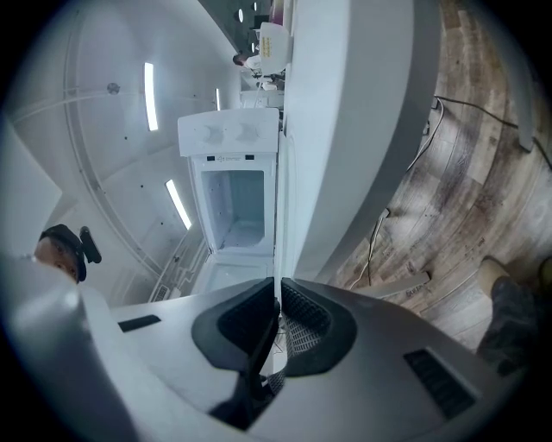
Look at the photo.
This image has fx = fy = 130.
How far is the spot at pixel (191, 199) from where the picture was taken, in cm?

Approximately 377.4 cm

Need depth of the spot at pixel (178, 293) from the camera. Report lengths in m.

Approximately 2.344 m

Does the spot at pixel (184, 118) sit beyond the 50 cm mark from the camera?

No

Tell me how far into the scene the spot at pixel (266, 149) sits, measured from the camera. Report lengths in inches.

Approximately 10.4 in

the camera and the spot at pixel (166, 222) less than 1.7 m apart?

No

